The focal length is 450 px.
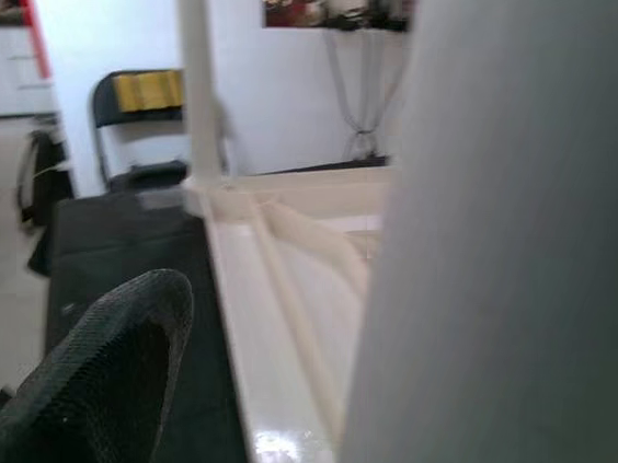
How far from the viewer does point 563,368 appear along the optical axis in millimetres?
43

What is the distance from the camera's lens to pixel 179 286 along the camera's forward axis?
0.088 m

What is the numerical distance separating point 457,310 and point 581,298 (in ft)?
0.041

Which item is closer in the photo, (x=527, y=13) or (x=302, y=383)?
(x=527, y=13)

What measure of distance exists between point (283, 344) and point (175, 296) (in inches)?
7.05

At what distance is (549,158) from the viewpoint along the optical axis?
0.145ft

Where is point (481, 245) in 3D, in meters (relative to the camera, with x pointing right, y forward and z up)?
(0.019, 0.048, -0.002)

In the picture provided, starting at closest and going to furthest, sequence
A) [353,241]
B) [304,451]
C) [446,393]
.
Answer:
[446,393] → [304,451] → [353,241]

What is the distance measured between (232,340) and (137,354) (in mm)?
193

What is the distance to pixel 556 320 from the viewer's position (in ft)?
0.138

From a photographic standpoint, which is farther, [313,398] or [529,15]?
[313,398]

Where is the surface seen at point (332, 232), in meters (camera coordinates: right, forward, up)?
(0.019, 0.359, -0.001)

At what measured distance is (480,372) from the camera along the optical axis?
4.7 cm

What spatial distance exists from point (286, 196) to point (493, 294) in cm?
35.9

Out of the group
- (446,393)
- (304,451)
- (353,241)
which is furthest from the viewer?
(353,241)

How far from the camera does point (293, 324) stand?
0.875ft

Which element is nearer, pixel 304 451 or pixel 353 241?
pixel 304 451

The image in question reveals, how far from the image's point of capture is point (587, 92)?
4.3cm

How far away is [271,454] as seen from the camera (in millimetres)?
200

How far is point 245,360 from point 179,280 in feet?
0.544

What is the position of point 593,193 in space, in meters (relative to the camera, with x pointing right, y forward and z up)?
(0.026, 0.040, 0.003)

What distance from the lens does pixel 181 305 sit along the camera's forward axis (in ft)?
0.288

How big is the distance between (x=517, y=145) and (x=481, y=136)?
0.025 metres
